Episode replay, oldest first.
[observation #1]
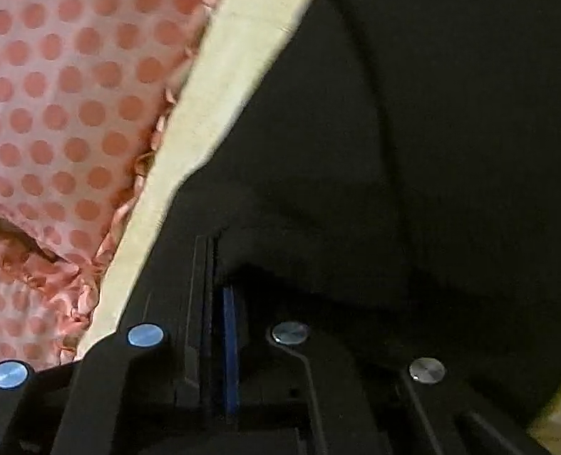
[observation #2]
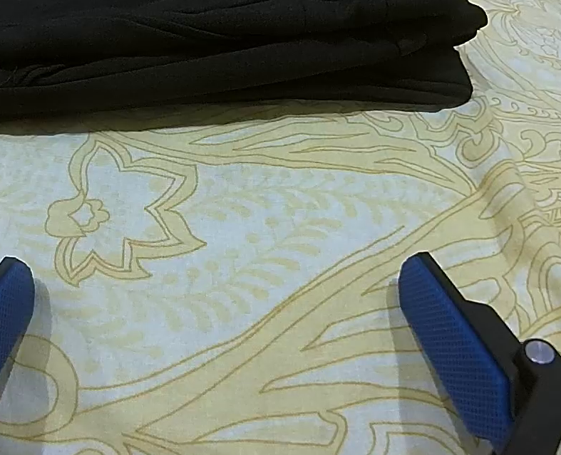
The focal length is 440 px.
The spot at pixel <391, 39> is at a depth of 14.3 cm.
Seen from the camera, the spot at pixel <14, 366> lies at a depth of 9.0 cm.
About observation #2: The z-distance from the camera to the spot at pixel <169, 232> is 12.1 cm.
